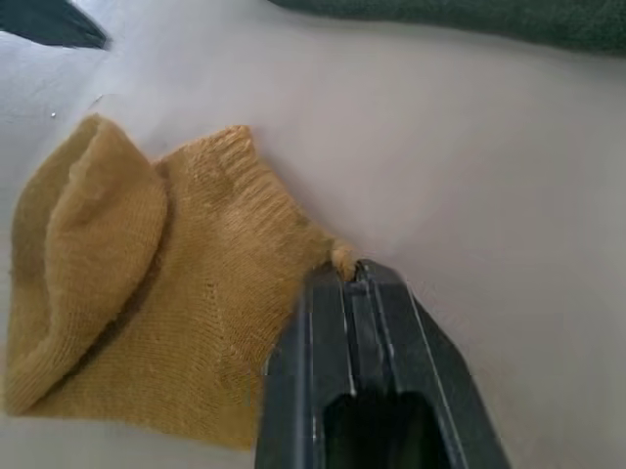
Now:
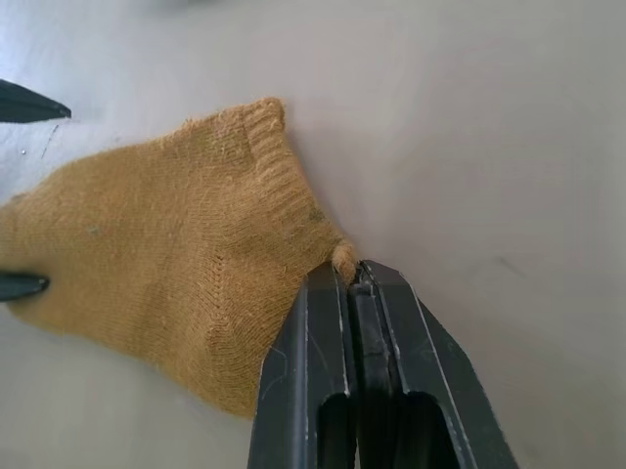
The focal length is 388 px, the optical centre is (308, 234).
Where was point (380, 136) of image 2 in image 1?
[466, 284]
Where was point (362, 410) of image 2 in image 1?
on the gripper
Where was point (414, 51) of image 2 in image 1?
[535, 191]
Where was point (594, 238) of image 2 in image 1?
out of view
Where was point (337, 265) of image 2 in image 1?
on the gripper
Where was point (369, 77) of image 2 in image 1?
[471, 201]
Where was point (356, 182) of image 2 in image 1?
hidden
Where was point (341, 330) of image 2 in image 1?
on the gripper
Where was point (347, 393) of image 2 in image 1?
on the gripper
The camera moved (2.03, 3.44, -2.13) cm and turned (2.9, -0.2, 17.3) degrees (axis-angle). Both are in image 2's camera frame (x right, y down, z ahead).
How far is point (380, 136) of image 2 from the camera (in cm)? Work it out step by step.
Same point in image 1: (466, 284)
Lens distortion: small
With the camera's turn undone = (466, 284) rotated by (-2.9, 0.2, -17.3) degrees = (479, 254)
Disparity in y = 254 - 136 = 118 px
Pixels from centre = 254 - 234 = 20 px
Depth = (focal length * move down - pixels from centre * move ahead) / disparity = (388 * 3.44 - 20 * (-2.13)) / 118 = (1334.72 - (-42.6)) / 118 = 1377.32 / 118 = 11.7 cm
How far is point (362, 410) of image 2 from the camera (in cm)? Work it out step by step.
Same point in image 1: it moves with the camera, so can't triangulate
Estimated depth: about 6.2 cm
